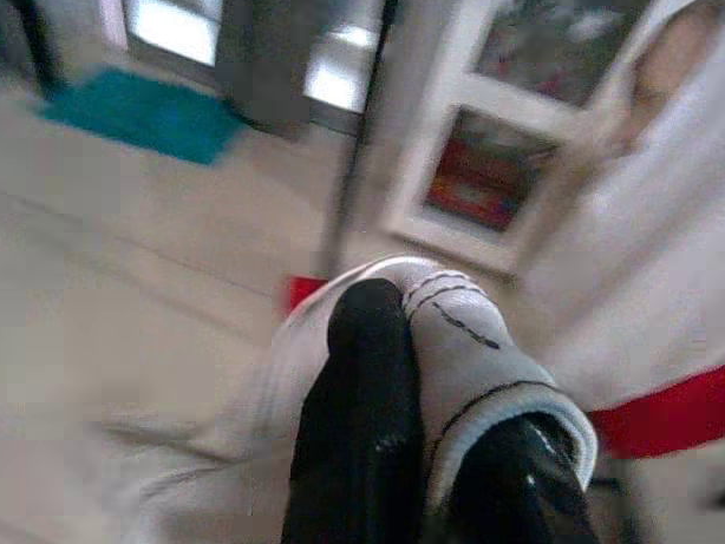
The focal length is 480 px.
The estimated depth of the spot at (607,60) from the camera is 86.0 cm.
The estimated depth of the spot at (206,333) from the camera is 91.7 cm.
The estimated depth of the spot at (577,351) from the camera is 72.9 cm.
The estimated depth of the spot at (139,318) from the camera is 91.1 cm.
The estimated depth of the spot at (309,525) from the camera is 7.5 cm.
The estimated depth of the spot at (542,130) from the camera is 95.7 cm.
